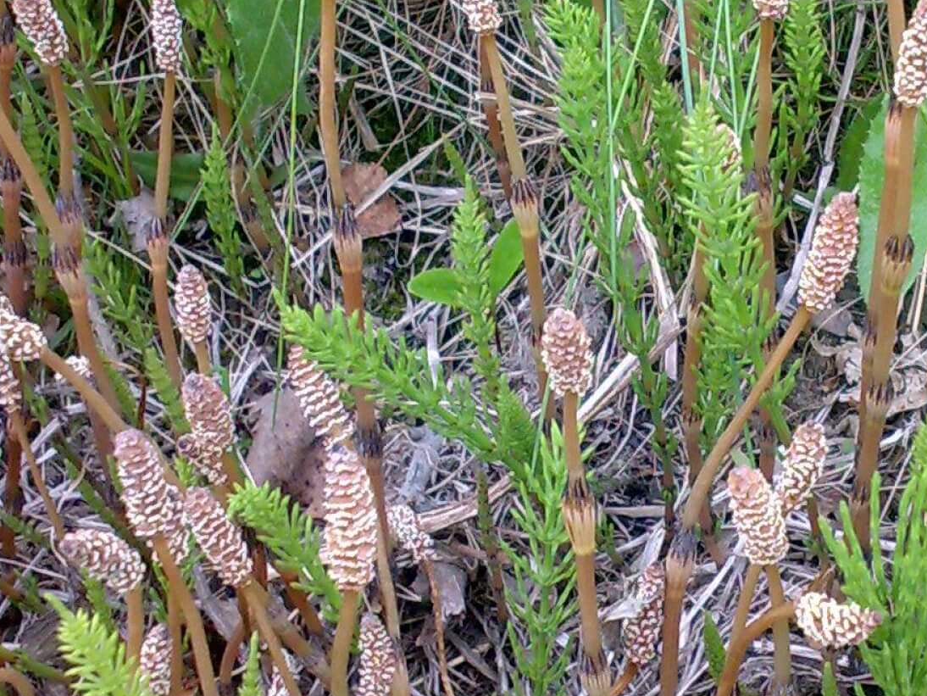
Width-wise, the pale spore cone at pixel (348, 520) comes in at 0.9 centimeters.
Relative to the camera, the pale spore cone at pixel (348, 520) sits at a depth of 43.5 centimeters.
